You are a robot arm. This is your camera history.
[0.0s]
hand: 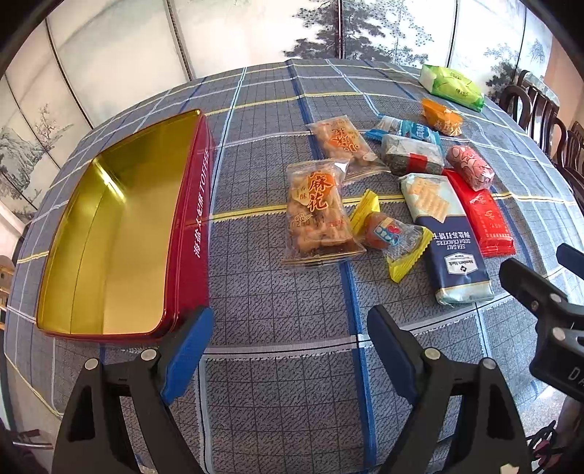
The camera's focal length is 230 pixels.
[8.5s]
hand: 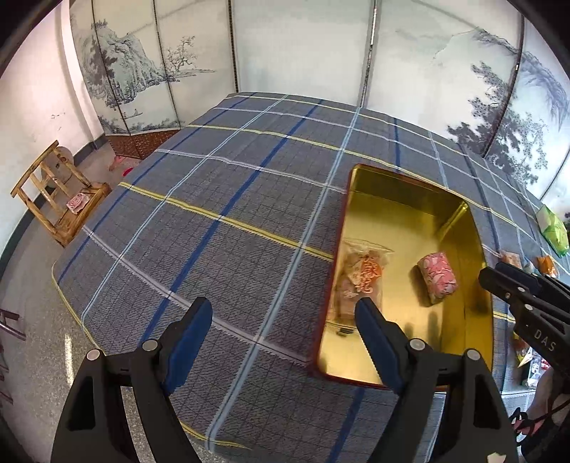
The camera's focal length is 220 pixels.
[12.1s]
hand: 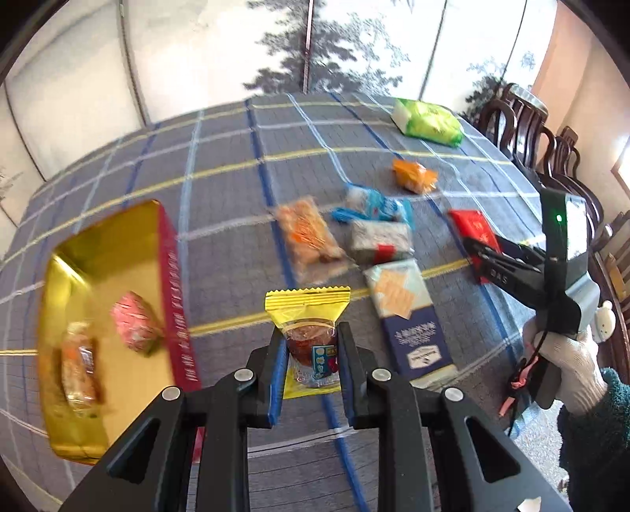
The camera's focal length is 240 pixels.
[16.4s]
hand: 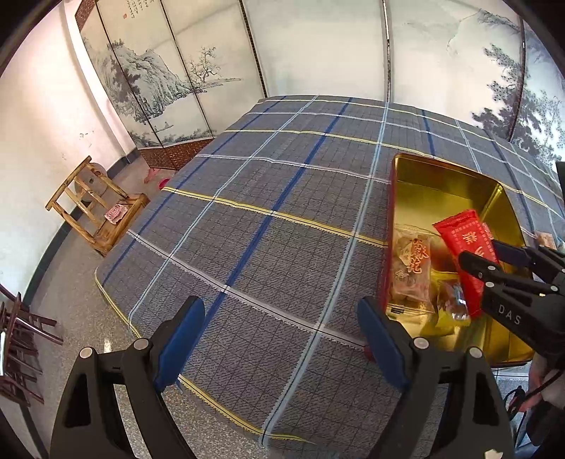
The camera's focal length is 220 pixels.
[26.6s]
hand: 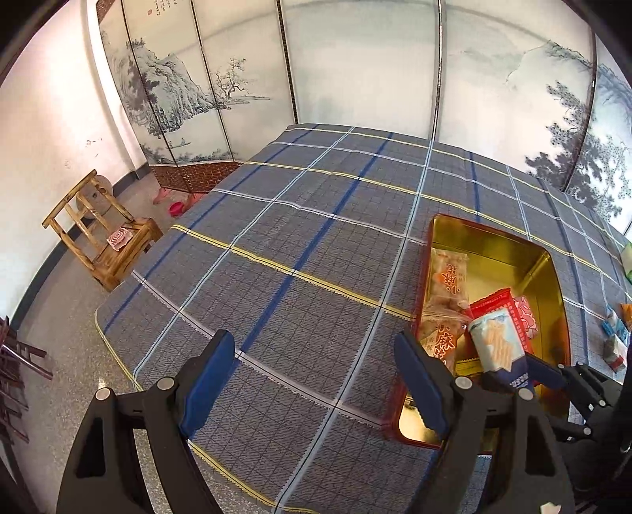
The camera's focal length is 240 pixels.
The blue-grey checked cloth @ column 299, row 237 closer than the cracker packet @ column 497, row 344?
Nope.
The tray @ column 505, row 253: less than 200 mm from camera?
Nope.
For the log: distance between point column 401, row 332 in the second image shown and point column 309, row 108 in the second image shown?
538 mm.
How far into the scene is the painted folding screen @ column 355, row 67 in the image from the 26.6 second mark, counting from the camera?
548 mm.
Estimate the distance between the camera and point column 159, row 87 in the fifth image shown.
860 mm.
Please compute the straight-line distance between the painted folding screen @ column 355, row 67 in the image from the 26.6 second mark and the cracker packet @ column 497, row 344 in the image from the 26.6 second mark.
788 mm.
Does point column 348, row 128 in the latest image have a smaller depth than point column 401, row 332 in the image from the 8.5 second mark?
Nope.
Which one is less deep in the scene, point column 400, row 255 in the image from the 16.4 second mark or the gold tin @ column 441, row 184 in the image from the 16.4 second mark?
Point column 400, row 255 in the image from the 16.4 second mark.
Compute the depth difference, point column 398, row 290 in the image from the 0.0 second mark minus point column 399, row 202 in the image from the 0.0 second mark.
-37 mm.
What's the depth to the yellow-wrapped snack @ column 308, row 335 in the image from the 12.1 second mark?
102 mm.
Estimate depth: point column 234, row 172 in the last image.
465 mm.
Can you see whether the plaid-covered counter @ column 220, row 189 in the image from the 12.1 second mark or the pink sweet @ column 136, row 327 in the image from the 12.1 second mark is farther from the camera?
The plaid-covered counter.
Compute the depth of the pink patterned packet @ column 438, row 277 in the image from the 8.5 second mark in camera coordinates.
185 mm.
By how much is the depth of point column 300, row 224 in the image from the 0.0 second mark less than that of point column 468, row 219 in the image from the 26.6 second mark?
158 mm.
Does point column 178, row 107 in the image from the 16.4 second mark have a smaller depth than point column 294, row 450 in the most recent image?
Nope.
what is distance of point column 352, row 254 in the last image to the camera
285 mm.
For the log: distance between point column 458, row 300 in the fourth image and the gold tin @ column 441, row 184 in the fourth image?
180 mm.
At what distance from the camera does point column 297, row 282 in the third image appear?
220 mm.
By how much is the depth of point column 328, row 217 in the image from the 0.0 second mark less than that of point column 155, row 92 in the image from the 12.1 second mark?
288 mm.
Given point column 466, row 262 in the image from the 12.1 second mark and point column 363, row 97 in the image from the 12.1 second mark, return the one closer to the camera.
Point column 466, row 262 in the image from the 12.1 second mark.
